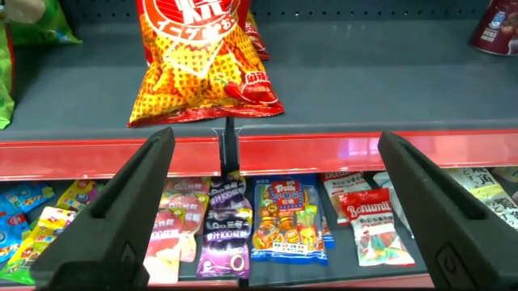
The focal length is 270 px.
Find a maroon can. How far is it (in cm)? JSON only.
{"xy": [495, 35], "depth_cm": 37.3}
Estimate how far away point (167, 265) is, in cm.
53.8
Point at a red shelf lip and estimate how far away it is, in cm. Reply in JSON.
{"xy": [283, 153], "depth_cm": 26.3}
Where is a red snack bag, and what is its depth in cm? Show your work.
Position in the image: (366, 204)
Endpoints: (364, 191), (387, 263)
Apparent span = √((387 - 364)² + (263 - 191)²) = 76 px
Real span ≈ 17.0 cm
Distance = focal length × real span / apparent span = 270 × 17.0 / 76 = 60.4 cm
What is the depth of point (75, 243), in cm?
6.7
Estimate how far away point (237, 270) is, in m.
0.543
